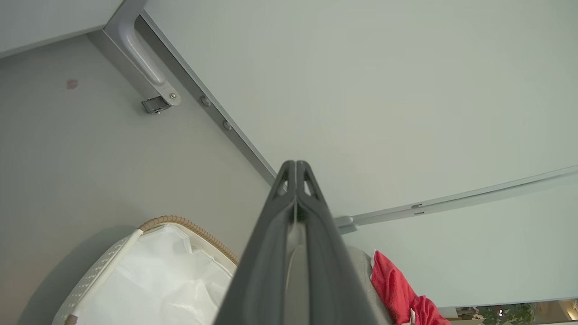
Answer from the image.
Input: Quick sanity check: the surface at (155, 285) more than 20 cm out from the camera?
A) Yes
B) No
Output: A)
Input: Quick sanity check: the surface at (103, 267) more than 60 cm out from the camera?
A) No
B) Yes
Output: A)
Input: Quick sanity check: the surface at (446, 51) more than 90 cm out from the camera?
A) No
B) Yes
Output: A)
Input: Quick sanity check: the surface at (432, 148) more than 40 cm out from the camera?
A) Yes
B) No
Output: A)
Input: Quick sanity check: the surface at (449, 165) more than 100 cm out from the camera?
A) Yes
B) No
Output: B)
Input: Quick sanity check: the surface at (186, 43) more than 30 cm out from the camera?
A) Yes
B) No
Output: A)
